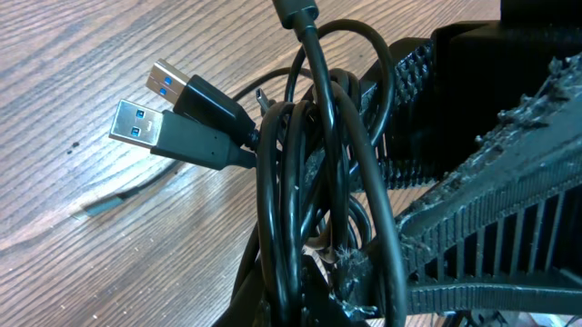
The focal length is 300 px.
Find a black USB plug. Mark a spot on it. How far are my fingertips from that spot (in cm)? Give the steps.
Where the fingertips would meet: pixel (288, 268), depth ≈ 9.5 cm
Black USB plug: pixel (201, 103), depth ≈ 9.7 cm
Forward = object depth - fingertip depth = 9.7 - 9.5 = 0.2 cm
Right of the fingertips ≈ -2.9 cm
Down from the fingertips ≈ -5.4 cm
Distance = √(forward² + right² + down²) = √(0.2² + (-2.9)² + (-5.4)²) = 6.1 cm
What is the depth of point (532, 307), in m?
0.071
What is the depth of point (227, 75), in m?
0.301
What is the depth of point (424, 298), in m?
0.068
